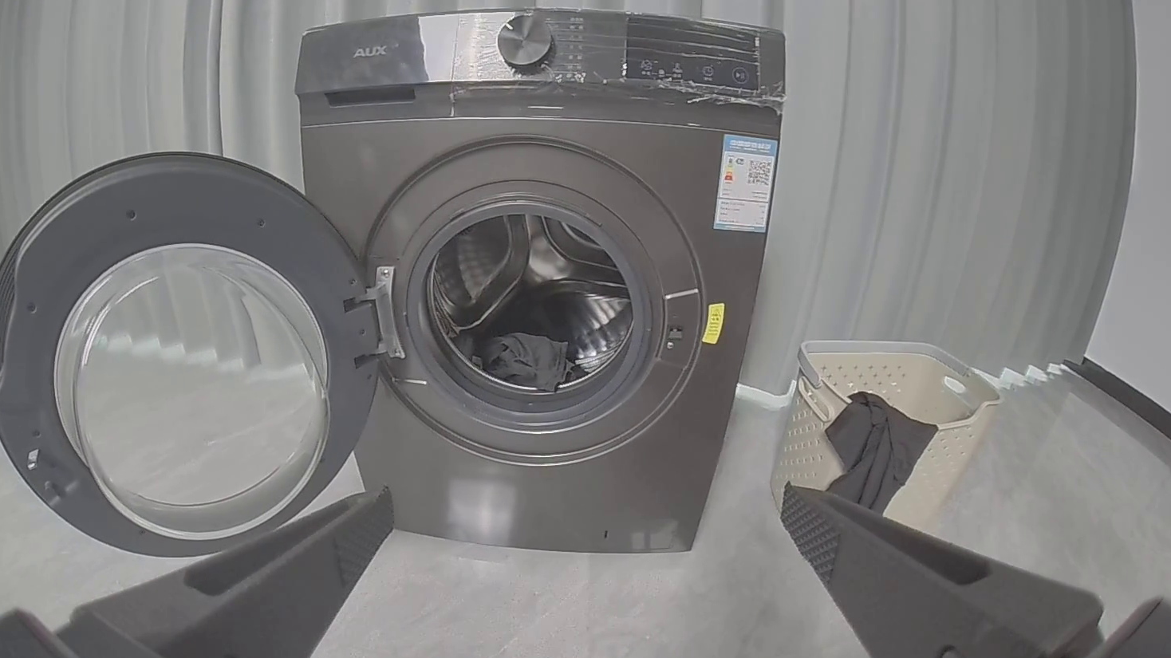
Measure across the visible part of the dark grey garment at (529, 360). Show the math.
Real size ~ 17.1 cm
Opposite edges: (480, 350), (570, 369)
Apparent size = sqrt((570 - 480)**2 + (369 - 350)**2) = 92 px
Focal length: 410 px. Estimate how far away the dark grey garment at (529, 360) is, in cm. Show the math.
Depth = focal length * real size / apparent size = 410 * 17.1 / 92 = 76.2 cm
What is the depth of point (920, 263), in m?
1.051
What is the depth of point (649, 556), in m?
0.683
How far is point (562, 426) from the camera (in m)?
0.583
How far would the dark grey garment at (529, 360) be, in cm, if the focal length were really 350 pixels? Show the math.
Depth = focal length * real size / apparent size = 350 * 17.1 / 92 = 65.1 cm
